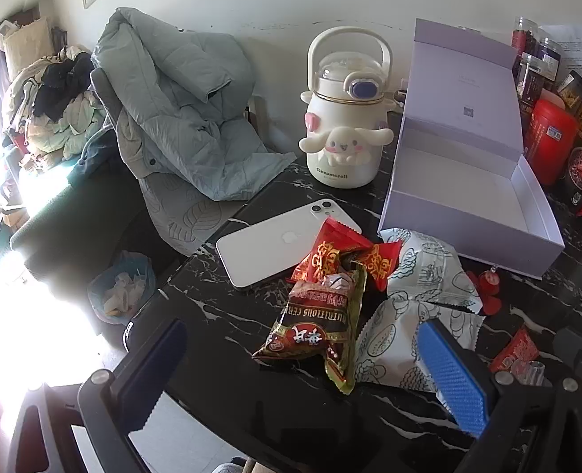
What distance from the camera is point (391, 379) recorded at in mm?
169

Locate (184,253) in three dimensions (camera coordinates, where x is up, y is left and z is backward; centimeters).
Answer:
(-4.8, 30.2, -73.8)

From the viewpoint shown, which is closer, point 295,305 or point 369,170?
point 295,305

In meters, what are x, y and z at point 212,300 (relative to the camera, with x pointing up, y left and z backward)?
(-0.060, 0.074, -0.246)

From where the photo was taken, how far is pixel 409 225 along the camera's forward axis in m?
0.270

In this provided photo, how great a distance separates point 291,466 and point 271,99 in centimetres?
98.7

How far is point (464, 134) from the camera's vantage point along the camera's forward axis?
359mm

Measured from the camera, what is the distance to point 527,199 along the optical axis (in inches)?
11.55

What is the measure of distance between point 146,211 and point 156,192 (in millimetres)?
293

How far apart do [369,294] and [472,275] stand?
119 mm

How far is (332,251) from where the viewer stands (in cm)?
22.8

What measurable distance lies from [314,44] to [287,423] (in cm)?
34.5

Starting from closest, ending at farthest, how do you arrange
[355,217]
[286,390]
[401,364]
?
[401,364] → [286,390] → [355,217]

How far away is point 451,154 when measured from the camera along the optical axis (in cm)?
39.3

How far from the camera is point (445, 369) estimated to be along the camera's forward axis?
0.261ft

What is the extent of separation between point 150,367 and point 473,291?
0.222 metres

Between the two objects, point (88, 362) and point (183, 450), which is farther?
point (88, 362)

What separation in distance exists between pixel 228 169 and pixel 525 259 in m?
0.770

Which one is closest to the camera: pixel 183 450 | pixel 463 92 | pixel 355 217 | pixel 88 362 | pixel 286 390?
pixel 286 390

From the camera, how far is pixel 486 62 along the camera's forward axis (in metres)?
0.369

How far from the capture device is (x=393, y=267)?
0.712 ft

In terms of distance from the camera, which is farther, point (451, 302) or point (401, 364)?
point (451, 302)

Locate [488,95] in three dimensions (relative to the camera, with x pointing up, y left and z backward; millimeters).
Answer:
(259, -357, -354)
